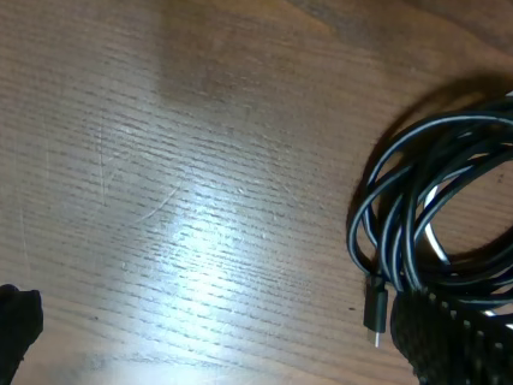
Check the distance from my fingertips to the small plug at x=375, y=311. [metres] 0.128 metres
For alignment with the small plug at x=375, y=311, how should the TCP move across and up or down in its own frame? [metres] 0.078 metres to the right, 0.073 metres down
